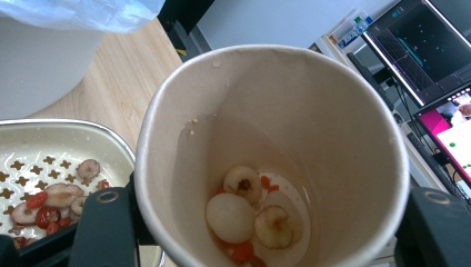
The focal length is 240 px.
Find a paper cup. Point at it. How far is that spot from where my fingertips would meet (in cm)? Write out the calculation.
Where the fingertips would meet: pixel (254, 147), depth ≈ 11.2 cm
Paper cup: pixel (272, 111), depth ≈ 12.0 cm
Ahead = object depth - fingertip depth = 12.0 - 11.2 = 0.8 cm
Right of the fingertips ≈ 1.0 cm
Down from the fingertips ≈ -1.7 cm
Straight-line distance = √(ahead² + right² + down²) = √(0.8² + 1.0² + (-1.7)²) = 2.1 cm
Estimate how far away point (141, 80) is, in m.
0.438
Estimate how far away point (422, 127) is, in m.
1.421
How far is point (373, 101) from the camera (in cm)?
7.9
